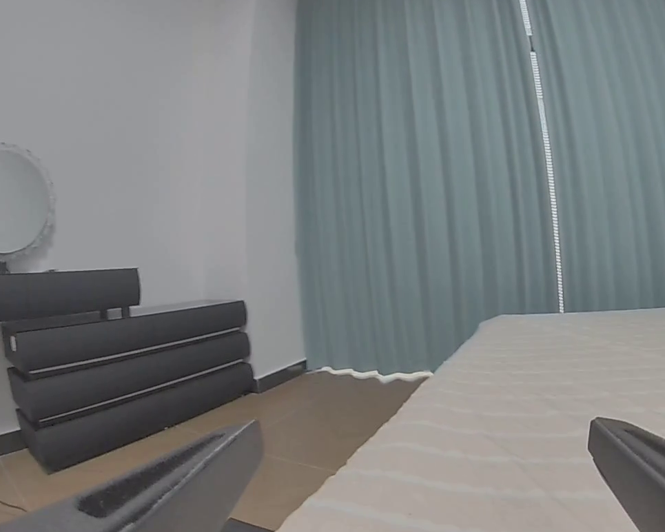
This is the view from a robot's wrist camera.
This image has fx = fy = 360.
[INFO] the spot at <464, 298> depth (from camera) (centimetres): 184.8
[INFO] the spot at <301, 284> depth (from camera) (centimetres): 242.2
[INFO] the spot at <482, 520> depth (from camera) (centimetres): 30.1
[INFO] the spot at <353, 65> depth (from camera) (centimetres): 220.7
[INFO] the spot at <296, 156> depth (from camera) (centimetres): 243.9
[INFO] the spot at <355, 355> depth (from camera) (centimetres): 222.2
